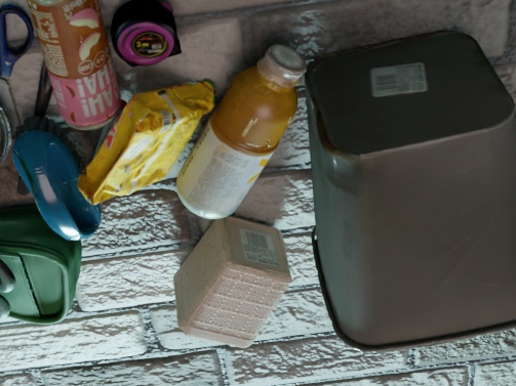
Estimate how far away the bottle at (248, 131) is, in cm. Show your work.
Edges: (291, 48), (196, 215)
True span across the line of sight ≈ 17.9 cm
Span in the image = √((291 − 196)² + (215 − 48)²) = 192 px
Focal length ≈ 940 px
Depth = focal length × true span / span in the image = 940 × 17.9 / 192 = 87.6 cm
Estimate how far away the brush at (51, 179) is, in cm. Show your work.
Edges: (25, 123), (87, 237)
True span across the line of sight ≈ 12.4 cm
Span in the image = √((87 − 25)² + (237 − 123)²) = 130 px
Depth = focal length × true span / span in the image = 940 × 12.4 / 130 = 89.7 cm
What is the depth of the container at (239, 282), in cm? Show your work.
Edges: (232, 217), (232, 346)
True span across the line of sight ≈ 13.8 cm
Span in the image = 346 − 217 = 129 px
Depth = focal length × true span / span in the image = 940 × 13.8 / 129 = 100.6 cm
